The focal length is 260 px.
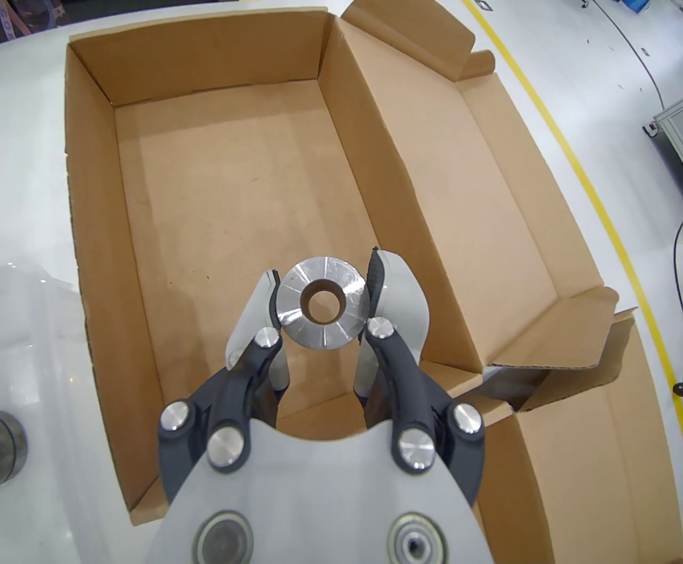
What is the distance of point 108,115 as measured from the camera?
21.1cm

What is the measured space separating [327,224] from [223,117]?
0.468ft

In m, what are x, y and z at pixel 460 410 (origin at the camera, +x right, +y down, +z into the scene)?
(0.036, 0.039, 0.069)

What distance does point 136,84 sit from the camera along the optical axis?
0.690ft

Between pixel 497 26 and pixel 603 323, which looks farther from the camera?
pixel 497 26

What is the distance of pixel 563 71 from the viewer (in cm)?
148.3

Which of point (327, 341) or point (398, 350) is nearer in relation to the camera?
point (398, 350)

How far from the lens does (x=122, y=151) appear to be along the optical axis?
0.215m

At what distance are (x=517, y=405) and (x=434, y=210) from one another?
0.469 feet

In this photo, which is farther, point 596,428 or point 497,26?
point 497,26

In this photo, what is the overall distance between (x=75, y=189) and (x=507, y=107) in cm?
45.5

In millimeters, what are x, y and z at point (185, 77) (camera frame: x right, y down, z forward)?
(-132, -176, 221)

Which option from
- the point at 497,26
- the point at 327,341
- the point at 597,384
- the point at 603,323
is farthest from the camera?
the point at 497,26

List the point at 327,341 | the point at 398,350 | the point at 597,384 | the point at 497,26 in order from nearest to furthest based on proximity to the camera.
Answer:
1. the point at 398,350
2. the point at 327,341
3. the point at 597,384
4. the point at 497,26

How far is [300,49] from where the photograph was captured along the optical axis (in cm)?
23.0

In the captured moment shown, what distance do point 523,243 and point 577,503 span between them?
0.231 m

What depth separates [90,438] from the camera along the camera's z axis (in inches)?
6.70

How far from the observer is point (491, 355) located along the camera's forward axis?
165 mm

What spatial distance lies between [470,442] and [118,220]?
0.813ft

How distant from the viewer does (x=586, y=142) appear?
133.5 centimetres

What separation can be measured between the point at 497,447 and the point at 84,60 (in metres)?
0.429

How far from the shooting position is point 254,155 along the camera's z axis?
235mm

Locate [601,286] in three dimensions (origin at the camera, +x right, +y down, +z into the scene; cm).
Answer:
(31.6, 1.7, 27.4)
